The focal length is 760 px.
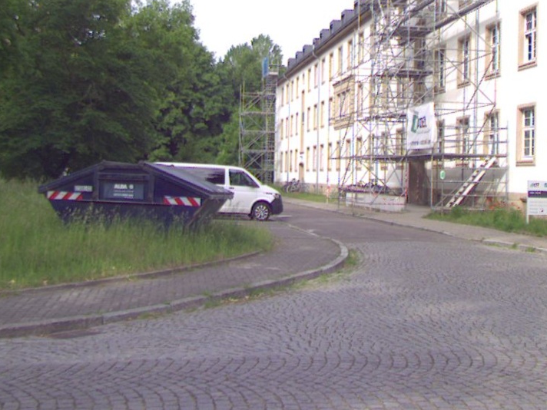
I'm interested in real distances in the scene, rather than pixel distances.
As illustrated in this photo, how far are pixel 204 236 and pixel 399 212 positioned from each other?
63.2ft

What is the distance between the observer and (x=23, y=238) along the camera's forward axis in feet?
39.4

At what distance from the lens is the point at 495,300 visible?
9409 mm

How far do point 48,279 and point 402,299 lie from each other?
4731mm

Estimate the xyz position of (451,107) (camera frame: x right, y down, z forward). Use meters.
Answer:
(8.33, -4.42, 35.56)

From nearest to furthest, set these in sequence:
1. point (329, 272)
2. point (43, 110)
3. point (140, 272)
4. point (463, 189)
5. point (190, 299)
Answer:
point (190, 299), point (140, 272), point (329, 272), point (463, 189), point (43, 110)

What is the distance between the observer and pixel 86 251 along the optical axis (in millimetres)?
11603

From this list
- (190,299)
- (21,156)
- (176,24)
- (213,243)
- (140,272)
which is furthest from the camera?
(176,24)

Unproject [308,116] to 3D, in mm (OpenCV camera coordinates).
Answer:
(3185, -7798, 69485)

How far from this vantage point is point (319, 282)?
1178 cm

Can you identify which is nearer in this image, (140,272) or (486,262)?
(140,272)

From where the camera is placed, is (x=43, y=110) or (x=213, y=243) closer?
(x=213, y=243)

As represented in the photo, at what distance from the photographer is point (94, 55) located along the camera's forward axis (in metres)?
41.1

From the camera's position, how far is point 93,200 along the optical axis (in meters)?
12.1

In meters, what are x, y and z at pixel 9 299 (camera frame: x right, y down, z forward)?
(-3.22, 1.10, 9.34)

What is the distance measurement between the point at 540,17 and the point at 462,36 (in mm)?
7095

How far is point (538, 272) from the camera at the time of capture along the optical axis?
1253 cm

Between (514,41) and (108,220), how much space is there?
21.3 meters

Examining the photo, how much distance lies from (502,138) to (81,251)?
73.5ft

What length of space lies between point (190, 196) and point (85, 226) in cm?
216

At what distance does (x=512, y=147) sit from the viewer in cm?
2946

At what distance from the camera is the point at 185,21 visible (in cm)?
5612

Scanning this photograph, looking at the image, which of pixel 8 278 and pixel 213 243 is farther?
pixel 213 243
